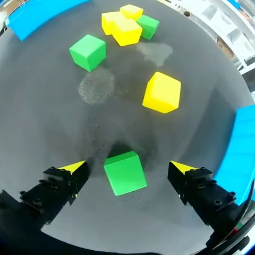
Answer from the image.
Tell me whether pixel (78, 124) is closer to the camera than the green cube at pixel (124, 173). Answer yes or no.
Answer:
No.
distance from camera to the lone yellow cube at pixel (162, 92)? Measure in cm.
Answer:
Roughly 9.5 cm.
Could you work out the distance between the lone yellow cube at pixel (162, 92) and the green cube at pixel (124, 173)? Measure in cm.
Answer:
Roughly 7.6 cm.
